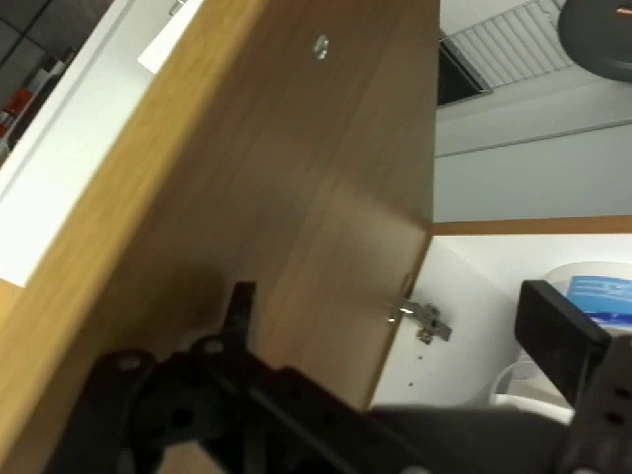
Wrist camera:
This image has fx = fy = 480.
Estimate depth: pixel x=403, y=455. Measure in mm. Close to 75 millimeters.
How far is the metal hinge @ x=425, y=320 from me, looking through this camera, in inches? Depth: 22.3 inches.
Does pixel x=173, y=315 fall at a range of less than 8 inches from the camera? yes
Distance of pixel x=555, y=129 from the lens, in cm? 98.9 centimeters, roughly.
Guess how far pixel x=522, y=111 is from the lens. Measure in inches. I'd say 42.5 inches.
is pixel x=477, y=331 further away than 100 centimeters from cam no
